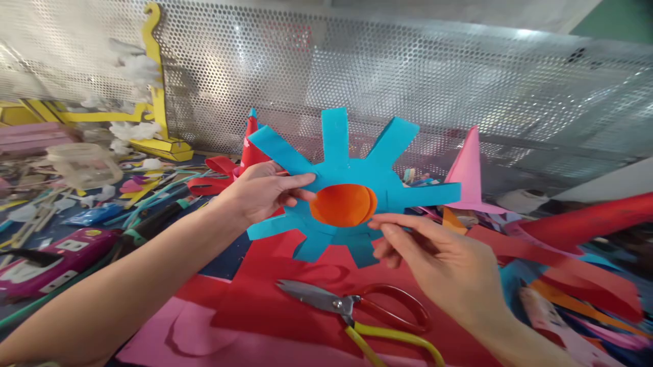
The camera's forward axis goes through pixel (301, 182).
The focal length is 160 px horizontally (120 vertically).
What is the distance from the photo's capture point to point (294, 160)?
7.86 inches

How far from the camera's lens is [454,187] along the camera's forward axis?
0.676 feet

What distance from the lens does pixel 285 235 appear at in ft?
1.040

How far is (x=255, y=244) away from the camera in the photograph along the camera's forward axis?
0.963ft

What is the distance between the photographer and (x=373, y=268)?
281 mm

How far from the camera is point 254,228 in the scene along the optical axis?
0.783 ft

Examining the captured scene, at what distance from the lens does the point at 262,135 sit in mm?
180

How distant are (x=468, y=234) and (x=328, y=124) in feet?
1.463

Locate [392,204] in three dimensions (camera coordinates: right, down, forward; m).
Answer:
(0.114, 0.037, 0.202)

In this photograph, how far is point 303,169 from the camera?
20.6 cm

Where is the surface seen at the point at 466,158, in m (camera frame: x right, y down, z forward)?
(0.433, -0.082, 0.423)

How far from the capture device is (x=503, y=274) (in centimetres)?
29.4

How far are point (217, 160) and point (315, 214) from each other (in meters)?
0.379

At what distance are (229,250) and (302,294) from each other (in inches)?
5.92

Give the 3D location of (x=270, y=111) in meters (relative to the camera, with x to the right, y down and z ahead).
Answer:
(-0.092, -0.279, 0.480)
